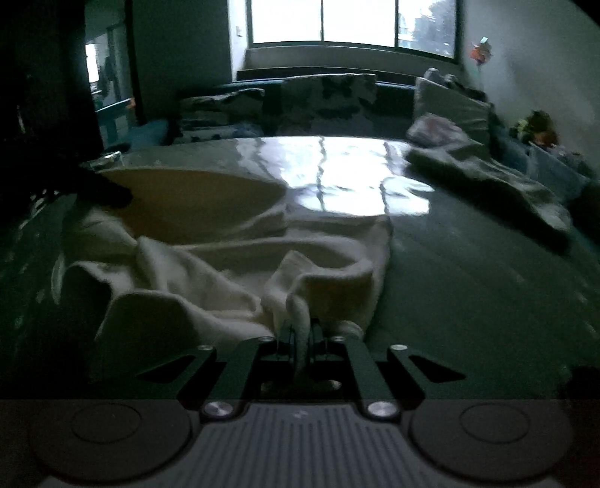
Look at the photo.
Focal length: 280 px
Estimate the true distance between the point at x=256, y=225 and the point at x=109, y=182. A rough figure will do. Reply in plain English. Answer: Just about 143 mm.
Is the point at x=109, y=182 out past 100 mm from the camera? True or false? Answer: true
Could you estimate how far the point at x=256, y=225 is from the camera? A rough figure will do. Reply in plain English. Answer: Close to 250 mm.
